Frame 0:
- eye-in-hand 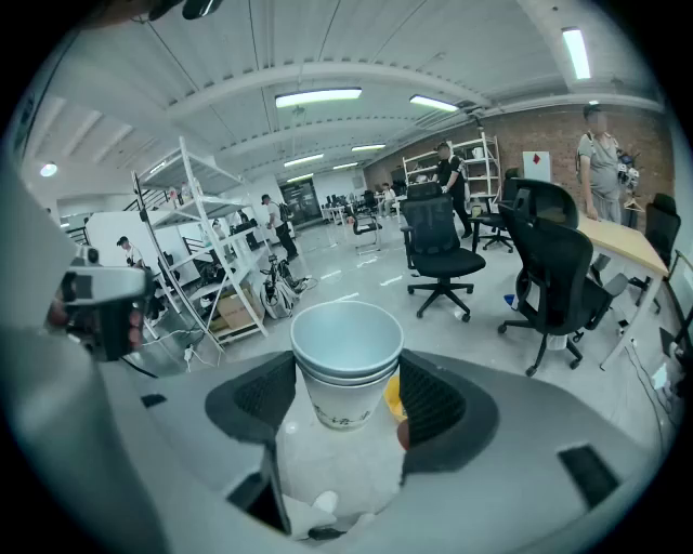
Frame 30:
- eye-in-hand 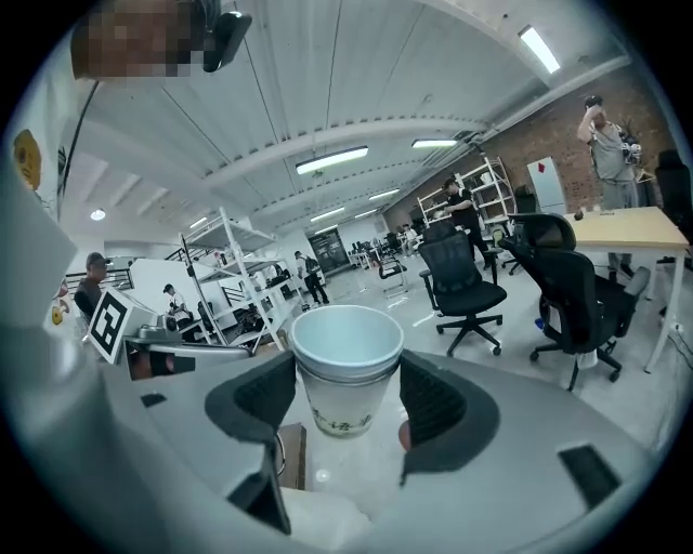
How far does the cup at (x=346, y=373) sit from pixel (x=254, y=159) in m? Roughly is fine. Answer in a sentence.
The estimated distance from the cup at (x=346, y=373) to pixel (x=254, y=159) is 2.7 metres.
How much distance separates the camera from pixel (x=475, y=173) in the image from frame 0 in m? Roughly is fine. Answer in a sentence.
Seen from the camera, pixel (x=475, y=173) in the image from frame 0 lies at a depth of 3.0 metres.
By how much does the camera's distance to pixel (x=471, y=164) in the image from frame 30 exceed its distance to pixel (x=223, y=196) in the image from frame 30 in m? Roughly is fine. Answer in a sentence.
Relative to pixel (x=223, y=196) in the image from frame 30, pixel (x=471, y=164) in the image from frame 30 is further back by 1.0 metres.
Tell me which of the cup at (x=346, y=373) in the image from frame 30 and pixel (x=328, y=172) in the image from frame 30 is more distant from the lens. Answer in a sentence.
In terms of distance to the camera, between the cup at (x=346, y=373) in the image from frame 30 and pixel (x=328, y=172) in the image from frame 30 the larger belongs to pixel (x=328, y=172) in the image from frame 30.
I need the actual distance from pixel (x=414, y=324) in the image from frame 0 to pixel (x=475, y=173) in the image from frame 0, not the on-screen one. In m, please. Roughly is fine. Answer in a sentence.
A string stretched from pixel (x=414, y=324) in the image from frame 0 to pixel (x=475, y=173) in the image from frame 0 would measure 4.2 metres.
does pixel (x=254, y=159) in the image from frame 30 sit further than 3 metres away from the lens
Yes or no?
No.
